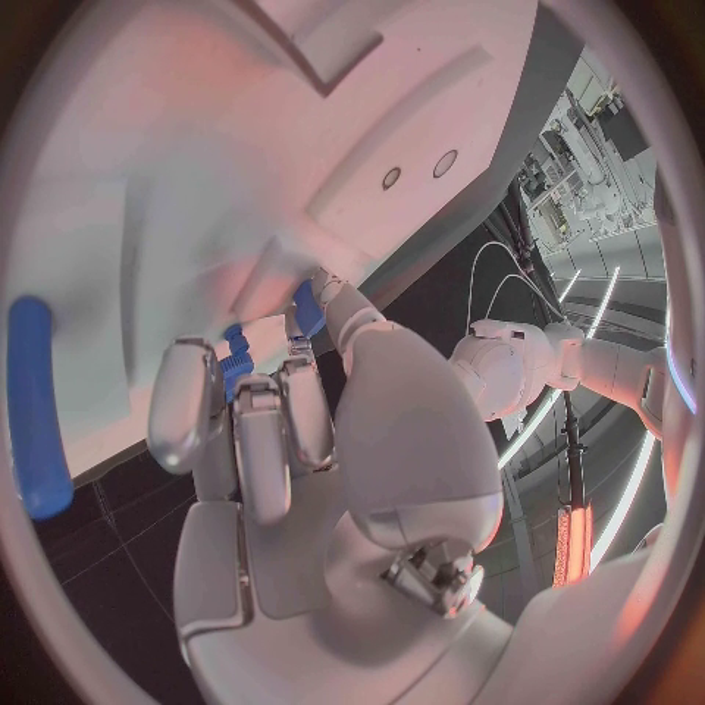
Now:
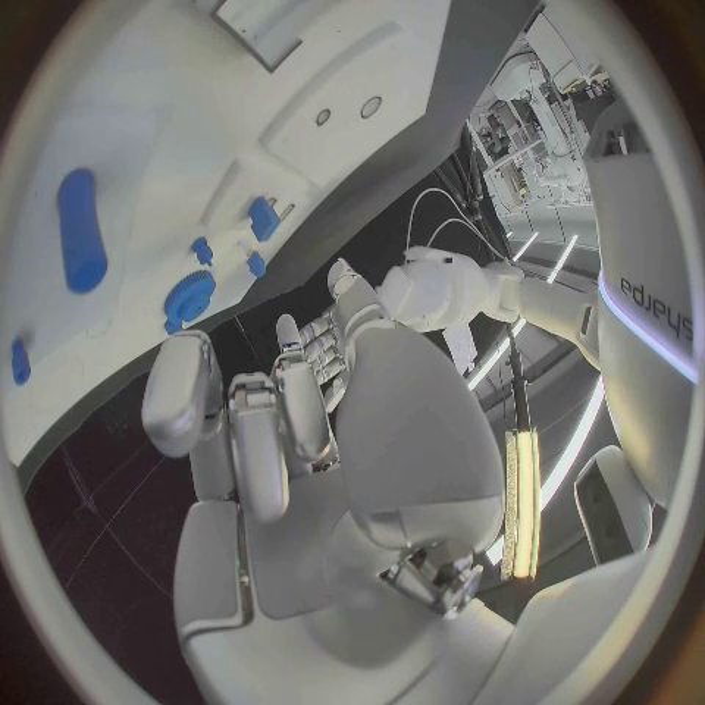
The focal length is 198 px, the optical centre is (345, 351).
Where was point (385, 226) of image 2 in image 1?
[434, 284]
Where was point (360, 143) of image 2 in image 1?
[423, 206]
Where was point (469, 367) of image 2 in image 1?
[518, 428]
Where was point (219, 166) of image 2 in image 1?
[250, 247]
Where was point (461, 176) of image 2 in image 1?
[510, 226]
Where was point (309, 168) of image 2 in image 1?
[366, 240]
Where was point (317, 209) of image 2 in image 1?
[370, 278]
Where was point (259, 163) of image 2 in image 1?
[305, 240]
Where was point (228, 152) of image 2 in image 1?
[261, 228]
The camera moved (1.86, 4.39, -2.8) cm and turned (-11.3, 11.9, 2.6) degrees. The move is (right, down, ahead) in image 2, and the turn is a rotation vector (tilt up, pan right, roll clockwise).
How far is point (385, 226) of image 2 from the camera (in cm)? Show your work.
In image 1: (434, 284)
Lens distortion: too large to triangulate
Estimated depth ≈ 68.3 cm
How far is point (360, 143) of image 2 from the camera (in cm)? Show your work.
In image 1: (423, 206)
Lens distortion: too large to triangulate
Estimated depth ≈ 17.0 cm
